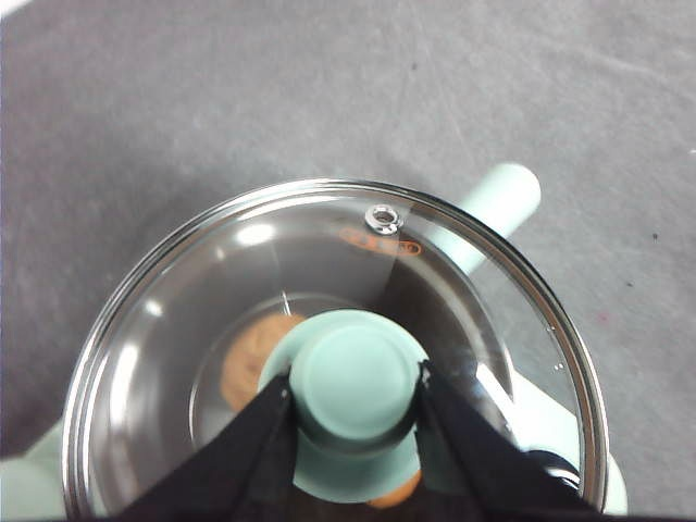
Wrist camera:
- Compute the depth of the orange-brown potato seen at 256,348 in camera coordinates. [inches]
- 7.1 in
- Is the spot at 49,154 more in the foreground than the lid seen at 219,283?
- No
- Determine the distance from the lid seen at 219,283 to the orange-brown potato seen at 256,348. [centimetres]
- 2.8 cm
